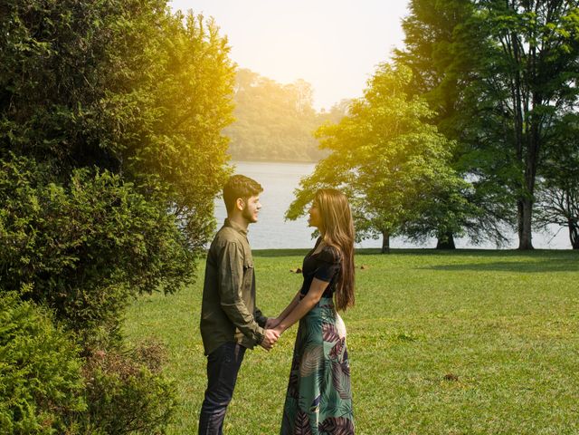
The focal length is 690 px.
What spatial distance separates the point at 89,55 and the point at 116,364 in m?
3.42

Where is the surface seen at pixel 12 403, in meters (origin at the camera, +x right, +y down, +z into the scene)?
(-2.01, 1.35, 4.96)

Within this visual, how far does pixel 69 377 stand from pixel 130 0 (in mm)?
3927

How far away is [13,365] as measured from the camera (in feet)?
16.6

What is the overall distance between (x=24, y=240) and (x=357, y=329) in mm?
9114

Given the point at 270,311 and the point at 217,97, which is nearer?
the point at 217,97

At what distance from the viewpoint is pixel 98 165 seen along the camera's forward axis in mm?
7395

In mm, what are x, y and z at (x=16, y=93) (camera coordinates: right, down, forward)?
(-2678, -1212, 6730)

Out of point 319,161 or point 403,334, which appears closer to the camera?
point 403,334

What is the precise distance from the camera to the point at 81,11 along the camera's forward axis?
21.8ft

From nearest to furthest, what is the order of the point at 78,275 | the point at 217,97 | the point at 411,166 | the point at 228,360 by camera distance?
1. the point at 228,360
2. the point at 78,275
3. the point at 217,97
4. the point at 411,166

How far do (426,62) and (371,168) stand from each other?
9669mm

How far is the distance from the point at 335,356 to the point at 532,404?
12.1 ft

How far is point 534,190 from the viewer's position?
4041cm

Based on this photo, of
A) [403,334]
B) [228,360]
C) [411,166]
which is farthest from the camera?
[411,166]

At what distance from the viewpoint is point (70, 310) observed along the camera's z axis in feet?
22.2

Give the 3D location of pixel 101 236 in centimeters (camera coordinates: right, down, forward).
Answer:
(-173, 18, 632)

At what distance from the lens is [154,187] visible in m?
7.39

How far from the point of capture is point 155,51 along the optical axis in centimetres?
729

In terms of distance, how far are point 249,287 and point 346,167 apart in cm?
3200

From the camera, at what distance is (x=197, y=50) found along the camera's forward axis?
8023mm

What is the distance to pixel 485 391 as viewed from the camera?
8.73 metres

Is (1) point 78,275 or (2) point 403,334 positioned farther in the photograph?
(2) point 403,334
